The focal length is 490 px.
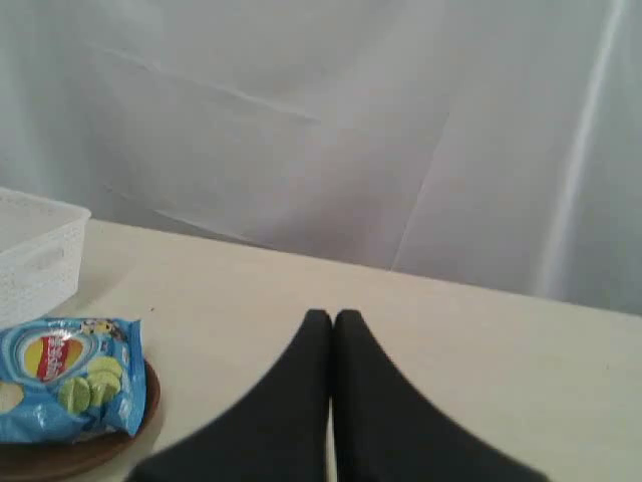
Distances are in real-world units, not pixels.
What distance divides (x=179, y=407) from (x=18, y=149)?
665 millimetres

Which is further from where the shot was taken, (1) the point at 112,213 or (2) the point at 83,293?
(1) the point at 112,213

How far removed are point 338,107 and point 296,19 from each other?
0.158m

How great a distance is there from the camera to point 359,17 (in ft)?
2.619

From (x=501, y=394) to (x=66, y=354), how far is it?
1.299ft

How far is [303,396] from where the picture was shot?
3.03 inches

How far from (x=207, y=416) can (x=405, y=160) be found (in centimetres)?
61.3

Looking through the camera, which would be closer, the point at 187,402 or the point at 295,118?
the point at 187,402

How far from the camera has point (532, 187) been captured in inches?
35.62

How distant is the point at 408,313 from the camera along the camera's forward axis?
0.617 metres

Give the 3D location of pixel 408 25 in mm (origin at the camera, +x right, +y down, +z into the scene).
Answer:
(142, -314, 795)

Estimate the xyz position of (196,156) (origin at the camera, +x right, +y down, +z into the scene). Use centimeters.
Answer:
(-22.9, -12.2, 91.4)

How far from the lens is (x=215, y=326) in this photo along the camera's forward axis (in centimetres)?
51.6

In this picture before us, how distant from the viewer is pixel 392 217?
938 mm

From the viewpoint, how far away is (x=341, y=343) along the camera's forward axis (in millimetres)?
98

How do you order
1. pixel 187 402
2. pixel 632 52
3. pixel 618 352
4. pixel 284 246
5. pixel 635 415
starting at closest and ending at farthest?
pixel 187 402 < pixel 635 415 < pixel 618 352 < pixel 632 52 < pixel 284 246

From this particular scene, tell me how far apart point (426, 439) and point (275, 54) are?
0.828m

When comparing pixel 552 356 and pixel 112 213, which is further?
pixel 112 213

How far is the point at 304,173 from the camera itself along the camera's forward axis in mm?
923

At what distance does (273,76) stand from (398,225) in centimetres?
35.6

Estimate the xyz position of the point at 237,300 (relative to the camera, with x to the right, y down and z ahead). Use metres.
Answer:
(-0.095, 0.091, 0.570)

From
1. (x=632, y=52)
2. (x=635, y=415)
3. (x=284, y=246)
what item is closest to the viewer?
(x=635, y=415)

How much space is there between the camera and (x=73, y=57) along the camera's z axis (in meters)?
0.827
